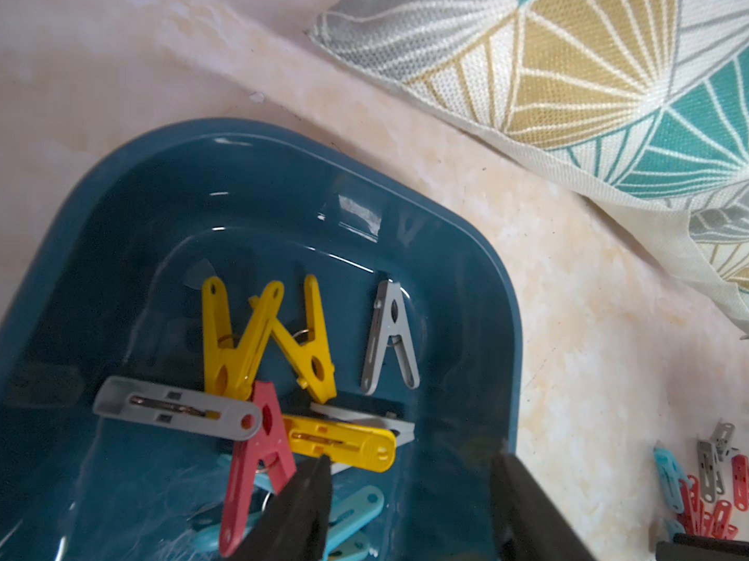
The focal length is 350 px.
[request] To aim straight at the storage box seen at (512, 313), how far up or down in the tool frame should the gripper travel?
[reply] In end-effector coordinates, the vertical delta from the gripper's pointing axis to the storage box seen at (512, 313) is 0.001 meters up.
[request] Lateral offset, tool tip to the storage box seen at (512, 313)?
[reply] The side-to-side move that centers the gripper on the storage box seen at (512, 313) is 0.047 meters right.
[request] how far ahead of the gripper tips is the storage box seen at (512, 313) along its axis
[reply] For the fingertips to be even with the storage box seen at (512, 313), the arm must advance 0.074 meters.
